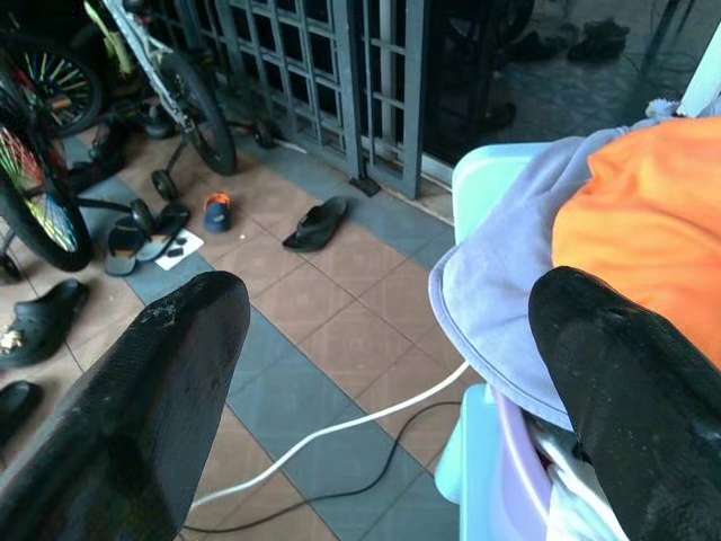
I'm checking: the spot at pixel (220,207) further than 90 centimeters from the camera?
Yep
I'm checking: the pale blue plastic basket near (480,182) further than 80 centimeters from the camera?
Nope
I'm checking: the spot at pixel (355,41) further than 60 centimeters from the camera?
Yep
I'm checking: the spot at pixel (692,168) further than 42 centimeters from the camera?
Nope
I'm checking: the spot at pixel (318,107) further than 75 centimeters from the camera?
Yep
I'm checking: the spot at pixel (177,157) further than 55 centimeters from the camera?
Yep
